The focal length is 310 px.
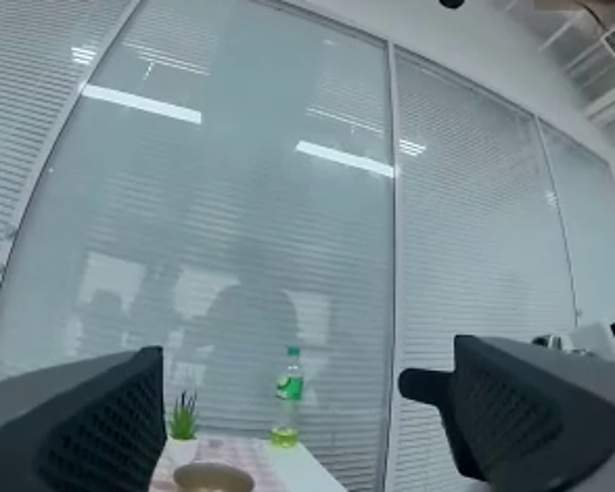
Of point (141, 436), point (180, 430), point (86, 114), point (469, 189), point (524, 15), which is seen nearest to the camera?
point (141, 436)

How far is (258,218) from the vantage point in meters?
0.912

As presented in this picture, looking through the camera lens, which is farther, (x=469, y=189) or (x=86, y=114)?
(x=469, y=189)

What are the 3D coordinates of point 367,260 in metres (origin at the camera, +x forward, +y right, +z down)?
(1.002, 0.188, 0.049)

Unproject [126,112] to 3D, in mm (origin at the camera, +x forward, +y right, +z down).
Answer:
(834, -562, -393)

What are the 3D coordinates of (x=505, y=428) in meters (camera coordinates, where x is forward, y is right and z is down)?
(0.063, 0.044, 0.043)

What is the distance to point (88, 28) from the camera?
2.724ft

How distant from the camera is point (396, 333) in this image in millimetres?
966

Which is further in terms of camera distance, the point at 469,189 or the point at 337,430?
the point at 469,189

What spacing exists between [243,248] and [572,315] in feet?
5.214

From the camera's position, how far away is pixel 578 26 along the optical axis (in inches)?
66.60

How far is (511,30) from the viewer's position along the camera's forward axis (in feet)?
6.070

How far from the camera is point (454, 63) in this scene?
141.6 centimetres

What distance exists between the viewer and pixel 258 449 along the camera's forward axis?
685 millimetres

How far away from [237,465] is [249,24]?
1400 mm

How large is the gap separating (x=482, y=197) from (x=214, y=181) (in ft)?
3.569

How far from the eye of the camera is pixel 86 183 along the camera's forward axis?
76.4cm

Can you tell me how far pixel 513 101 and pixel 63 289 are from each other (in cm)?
223.8

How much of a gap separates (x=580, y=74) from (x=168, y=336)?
3532 millimetres

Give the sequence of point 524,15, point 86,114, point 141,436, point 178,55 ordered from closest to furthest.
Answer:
point 141,436 → point 86,114 → point 178,55 → point 524,15

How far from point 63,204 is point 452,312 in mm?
1256

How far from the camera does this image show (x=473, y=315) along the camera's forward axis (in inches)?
43.26

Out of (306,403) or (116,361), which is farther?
(306,403)
